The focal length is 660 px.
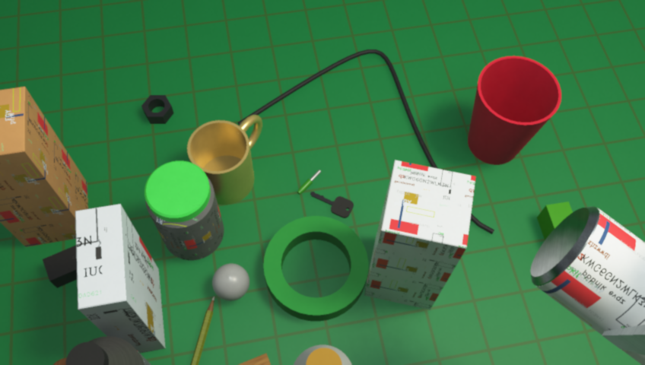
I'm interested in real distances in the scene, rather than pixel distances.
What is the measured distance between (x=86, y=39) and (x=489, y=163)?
54.9 centimetres

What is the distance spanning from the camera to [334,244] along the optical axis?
752mm

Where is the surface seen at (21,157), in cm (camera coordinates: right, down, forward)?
(-26.7, -2.2, 58.5)

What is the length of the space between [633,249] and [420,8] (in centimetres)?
57.6

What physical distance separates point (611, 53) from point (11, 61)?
2.602 ft

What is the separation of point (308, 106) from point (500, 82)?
0.236 meters

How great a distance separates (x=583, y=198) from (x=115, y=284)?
1.781 feet

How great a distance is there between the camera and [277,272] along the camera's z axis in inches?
28.01

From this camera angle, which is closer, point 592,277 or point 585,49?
point 592,277

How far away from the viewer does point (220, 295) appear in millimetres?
697

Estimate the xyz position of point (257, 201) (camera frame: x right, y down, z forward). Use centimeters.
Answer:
(-7.6, 2.3, 77.6)

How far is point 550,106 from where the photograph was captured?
734 mm

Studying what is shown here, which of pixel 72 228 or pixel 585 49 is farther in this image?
pixel 585 49

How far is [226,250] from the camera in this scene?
0.747 m

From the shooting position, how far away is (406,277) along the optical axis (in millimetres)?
650

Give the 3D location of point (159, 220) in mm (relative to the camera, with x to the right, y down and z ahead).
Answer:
(-162, 37, 654)

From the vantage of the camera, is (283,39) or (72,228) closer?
(72,228)

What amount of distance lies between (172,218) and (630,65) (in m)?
0.635

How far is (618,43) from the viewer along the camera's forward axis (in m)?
0.896

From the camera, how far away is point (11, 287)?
0.722m

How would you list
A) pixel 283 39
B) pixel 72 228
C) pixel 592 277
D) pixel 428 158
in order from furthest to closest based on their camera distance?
1. pixel 283 39
2. pixel 428 158
3. pixel 72 228
4. pixel 592 277

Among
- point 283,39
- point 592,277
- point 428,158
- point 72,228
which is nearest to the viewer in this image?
point 592,277

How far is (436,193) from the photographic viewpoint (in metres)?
0.579
